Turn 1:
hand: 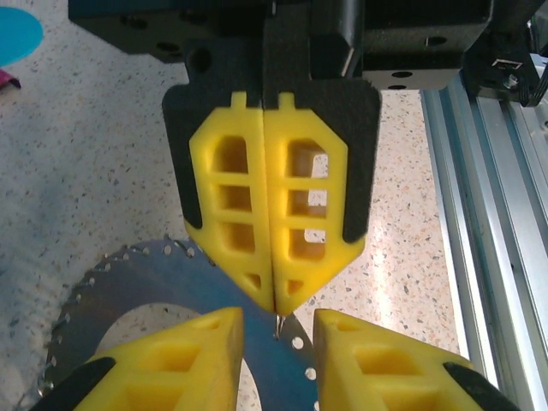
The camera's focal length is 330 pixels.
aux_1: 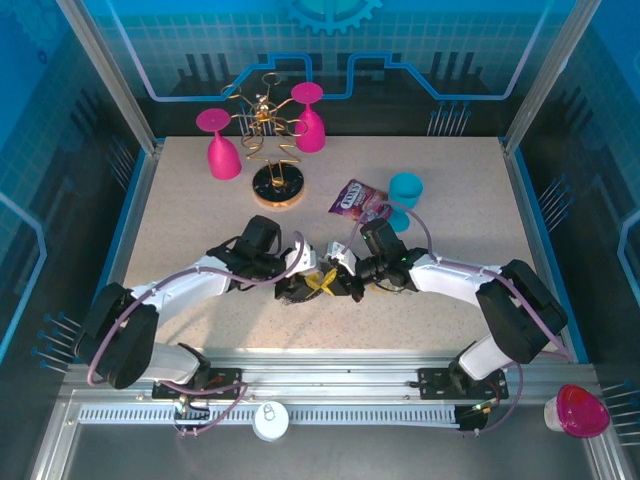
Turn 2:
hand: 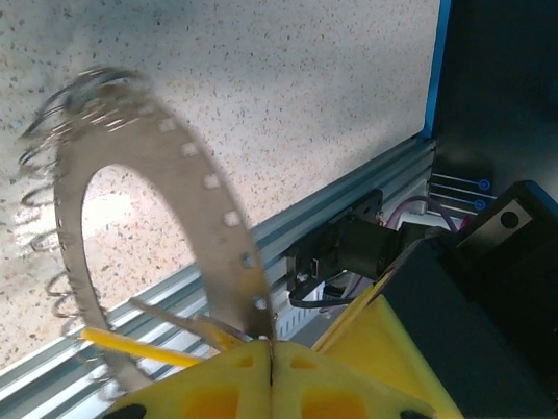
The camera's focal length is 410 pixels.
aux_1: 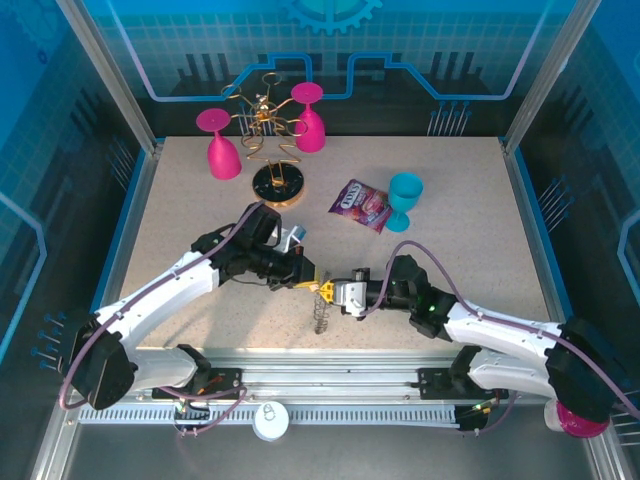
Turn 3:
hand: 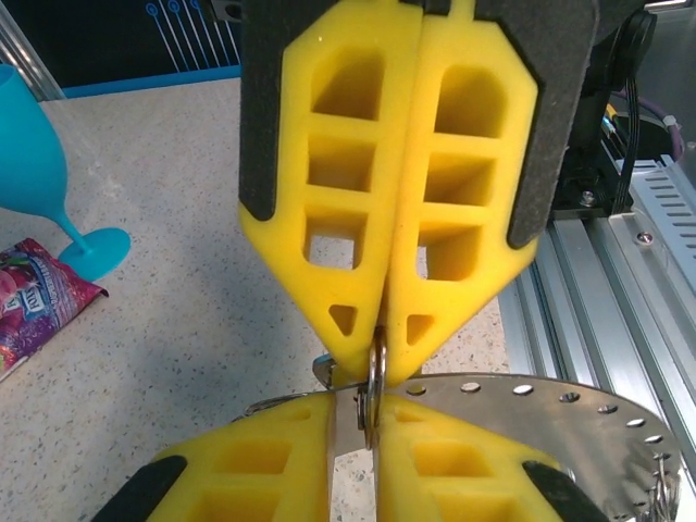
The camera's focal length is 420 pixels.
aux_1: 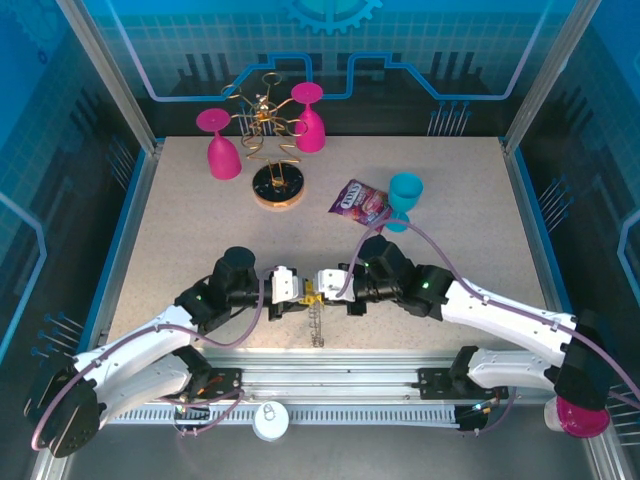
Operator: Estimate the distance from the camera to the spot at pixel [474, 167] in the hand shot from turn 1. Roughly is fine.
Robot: 26 centimetres
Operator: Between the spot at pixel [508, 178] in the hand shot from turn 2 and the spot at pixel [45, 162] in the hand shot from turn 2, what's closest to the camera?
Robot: The spot at pixel [45, 162] in the hand shot from turn 2
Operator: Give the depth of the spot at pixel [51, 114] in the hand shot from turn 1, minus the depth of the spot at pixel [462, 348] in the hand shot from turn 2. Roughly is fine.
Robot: 13 centimetres
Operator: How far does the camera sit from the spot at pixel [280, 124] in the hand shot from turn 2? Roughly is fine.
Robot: 35 centimetres
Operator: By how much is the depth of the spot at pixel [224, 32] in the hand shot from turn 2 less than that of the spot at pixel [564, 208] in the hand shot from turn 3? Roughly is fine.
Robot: 6 centimetres
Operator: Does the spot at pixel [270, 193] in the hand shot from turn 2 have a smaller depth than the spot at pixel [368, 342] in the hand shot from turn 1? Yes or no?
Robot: No
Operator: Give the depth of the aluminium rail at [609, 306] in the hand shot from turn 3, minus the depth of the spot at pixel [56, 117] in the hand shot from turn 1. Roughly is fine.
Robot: 4 centimetres
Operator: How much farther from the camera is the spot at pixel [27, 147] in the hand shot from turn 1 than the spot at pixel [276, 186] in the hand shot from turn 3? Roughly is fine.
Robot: 16 centimetres
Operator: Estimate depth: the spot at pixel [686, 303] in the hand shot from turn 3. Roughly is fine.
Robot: 27 centimetres
